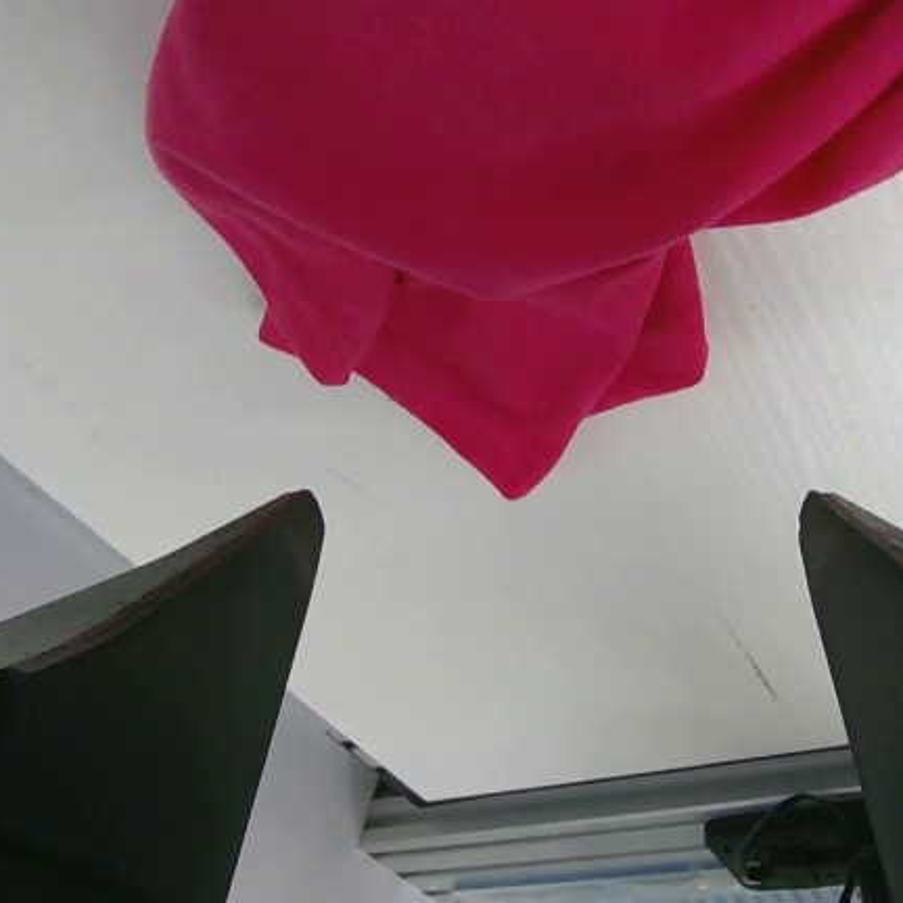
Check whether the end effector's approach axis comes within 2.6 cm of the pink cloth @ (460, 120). No.
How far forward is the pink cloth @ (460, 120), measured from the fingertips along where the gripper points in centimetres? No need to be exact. 5 cm.
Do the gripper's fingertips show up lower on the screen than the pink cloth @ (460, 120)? Yes.
